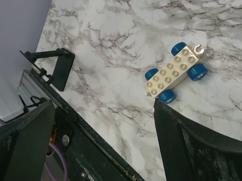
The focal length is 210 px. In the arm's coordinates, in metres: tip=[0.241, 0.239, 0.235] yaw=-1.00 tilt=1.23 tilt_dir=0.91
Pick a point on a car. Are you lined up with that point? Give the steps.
Car: pixel (176, 71)
Going straight down, the gripper lands at: (210, 114)
Gap right in the picture: about -0.032 m
Gap up in the picture: about 0.066 m
Picture right, in the arm's axes = (cos(yaw), sin(yaw)) = (cos(-1.00), sin(-1.00)) = (0.540, -0.841)
Picture up, in the arm's axes = (-sin(yaw), cos(yaw)) = (0.841, 0.540)
Move = gap right * picture right + gap up * picture up = -0.032 * (0.540, -0.841) + 0.066 * (0.841, 0.540) = (0.038, 0.063) m
Target = tip + move = (0.241, 0.239) + (0.038, 0.063) = (0.279, 0.302) m
Distance to move = sqrt(0.038^2 + 0.063^2) = 0.074 m
Lined up (within 0.02 m)? 0.074 >= 0.02, so no
